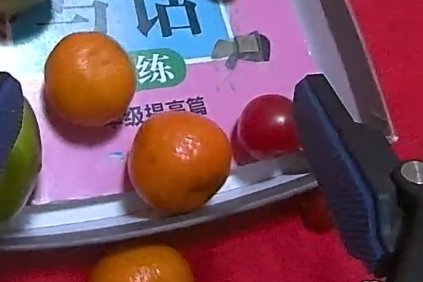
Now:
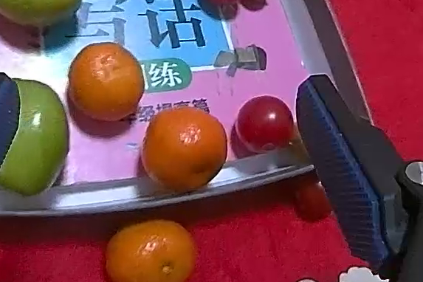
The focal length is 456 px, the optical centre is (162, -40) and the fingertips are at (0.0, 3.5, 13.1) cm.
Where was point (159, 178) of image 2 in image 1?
[148, 196]
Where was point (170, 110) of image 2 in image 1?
[162, 111]
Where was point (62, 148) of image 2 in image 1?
[35, 160]
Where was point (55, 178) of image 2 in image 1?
[28, 195]
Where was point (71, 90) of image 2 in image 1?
[48, 89]
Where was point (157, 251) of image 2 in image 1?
out of view
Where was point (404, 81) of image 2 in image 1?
[417, 70]
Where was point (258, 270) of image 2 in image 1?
out of view
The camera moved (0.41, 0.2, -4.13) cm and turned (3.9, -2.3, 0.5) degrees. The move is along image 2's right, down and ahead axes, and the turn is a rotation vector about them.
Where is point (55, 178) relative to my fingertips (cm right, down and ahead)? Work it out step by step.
Match in image 1: (28, 195)
Lens distortion: too large to triangulate
Estimated depth ≈ 18.2 cm
Right of the camera ≈ -4.7 cm
Down from the camera ≈ 9.6 cm
Offset = (right, down, depth) − fingertips = (-4.7, 9.6, 18.2) − (0.0, 3.5, 13.1) = (-4.7, 6.1, 5.1) cm
Between the fingers? no
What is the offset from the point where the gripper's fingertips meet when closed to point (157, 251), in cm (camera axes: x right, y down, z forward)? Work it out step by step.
Match in image 1: out of view, so can't triangulate
Estimated depth ≈ 17.2 cm
Right of the camera ≈ -0.3 cm
Down from the camera ≈ 12.9 cm
Offset = (right, down, depth) − fingertips = (-0.3, 12.9, 17.2) − (0.0, 3.5, 13.1) = (-0.3, 9.4, 4.1) cm
Between the fingers? no
